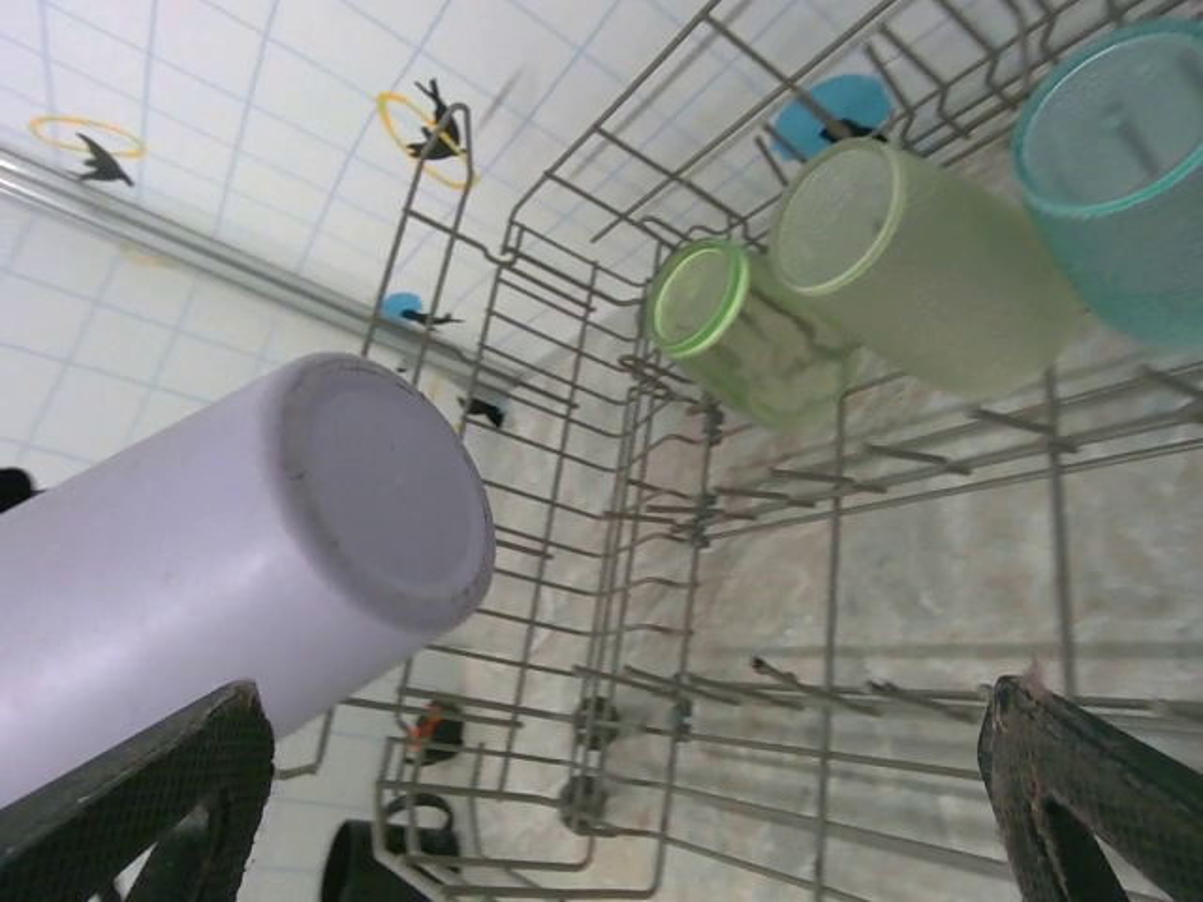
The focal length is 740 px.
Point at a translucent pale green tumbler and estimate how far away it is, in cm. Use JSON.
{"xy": [925, 267], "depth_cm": 25.0}
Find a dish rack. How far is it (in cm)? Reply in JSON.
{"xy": [724, 694], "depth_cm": 44.4}
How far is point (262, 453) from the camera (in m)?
0.126
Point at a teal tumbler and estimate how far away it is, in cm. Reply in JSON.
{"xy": [1109, 136], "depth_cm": 19.8}
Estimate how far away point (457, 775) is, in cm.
70.5
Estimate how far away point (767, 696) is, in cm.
41.0
